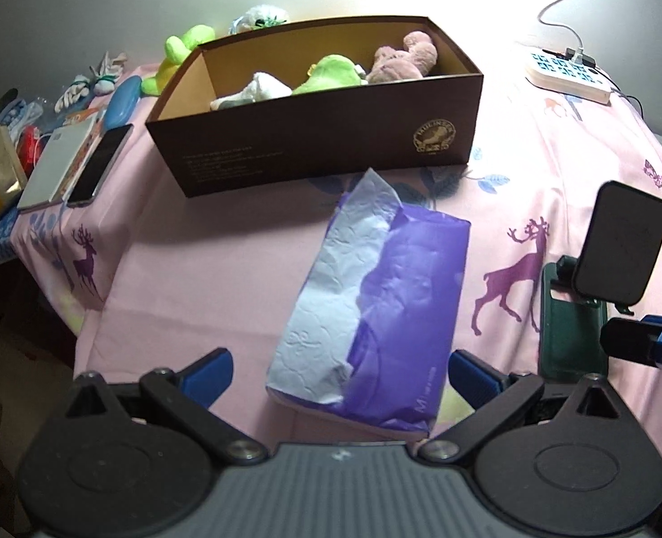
The nearer to the camera, of the spot at pixel (282,432) and the pink plush at pixel (401,60), is the spot at pixel (282,432).
From the camera's viewpoint, the farther of the blue case at pixel (120,102) and the spot at pixel (572,422) is the blue case at pixel (120,102).
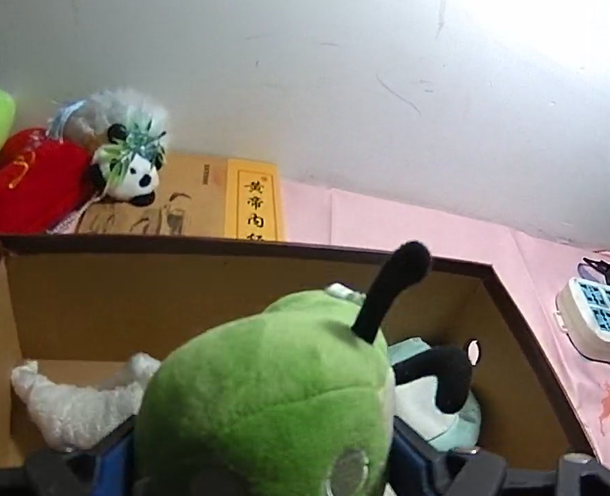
The nearer to the camera, of the spot at pixel (385,211) and the green plush bug at pixel (267,433), is the green plush bug at pixel (267,433).
From the camera's viewpoint, the farther of the spot at pixel (123,142) and the white plush at pixel (77,396) is the spot at pixel (123,142).
